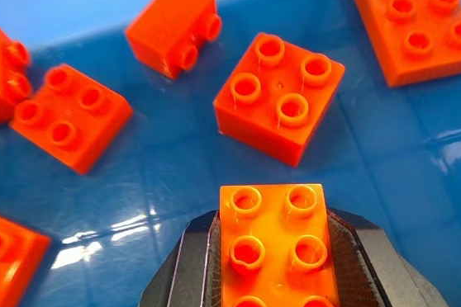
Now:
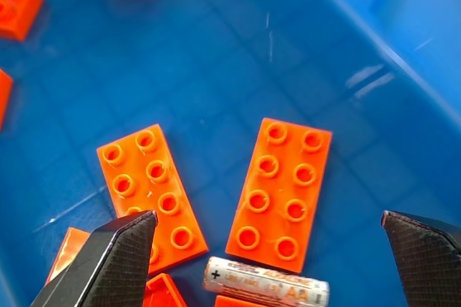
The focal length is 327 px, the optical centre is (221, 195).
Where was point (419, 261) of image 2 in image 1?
on the gripper
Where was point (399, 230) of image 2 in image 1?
on the gripper
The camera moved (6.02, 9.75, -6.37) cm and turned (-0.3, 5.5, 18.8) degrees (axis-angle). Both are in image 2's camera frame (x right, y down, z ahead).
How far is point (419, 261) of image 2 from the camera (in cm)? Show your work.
Same point in image 1: it moves with the camera, so can't triangulate
Depth ≈ 8.3 cm
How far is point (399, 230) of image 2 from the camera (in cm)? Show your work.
Same point in image 1: it moves with the camera, so can't triangulate
Depth ≈ 9.4 cm
